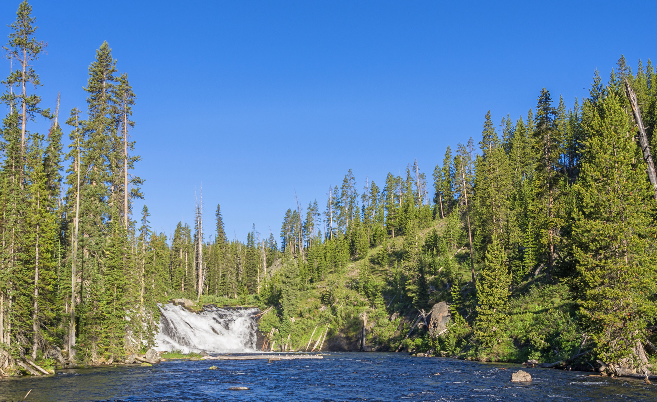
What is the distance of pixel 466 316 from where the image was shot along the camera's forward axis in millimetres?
48781

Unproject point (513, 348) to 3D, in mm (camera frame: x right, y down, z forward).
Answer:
(16842, 13429, 38094)

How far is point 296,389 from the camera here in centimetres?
2559

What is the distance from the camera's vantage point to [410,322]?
5972 centimetres

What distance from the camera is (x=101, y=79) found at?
46062 mm

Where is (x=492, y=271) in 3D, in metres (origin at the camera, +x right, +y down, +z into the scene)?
(16.06, 6.94, 40.84)

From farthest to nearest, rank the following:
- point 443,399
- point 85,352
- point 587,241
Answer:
point 85,352
point 587,241
point 443,399

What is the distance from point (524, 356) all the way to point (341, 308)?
3945cm

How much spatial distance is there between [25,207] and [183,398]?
1926cm

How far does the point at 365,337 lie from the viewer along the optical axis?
65.4 meters

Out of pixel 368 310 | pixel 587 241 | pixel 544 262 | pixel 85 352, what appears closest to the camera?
pixel 587 241

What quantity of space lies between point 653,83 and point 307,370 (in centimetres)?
7726

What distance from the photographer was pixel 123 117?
47.7m

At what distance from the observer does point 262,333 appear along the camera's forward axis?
7331 cm

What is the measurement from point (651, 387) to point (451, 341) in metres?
25.5

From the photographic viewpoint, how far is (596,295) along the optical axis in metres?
24.8

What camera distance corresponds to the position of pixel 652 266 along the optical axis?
24.0m

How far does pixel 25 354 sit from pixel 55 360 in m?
4.38

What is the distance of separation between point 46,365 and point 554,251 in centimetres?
4593

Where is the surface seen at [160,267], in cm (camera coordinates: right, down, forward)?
(-2790, 1107, 6956)

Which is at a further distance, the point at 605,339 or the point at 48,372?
the point at 48,372

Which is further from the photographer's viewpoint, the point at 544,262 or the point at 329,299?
the point at 329,299

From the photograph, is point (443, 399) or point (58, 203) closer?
point (443, 399)
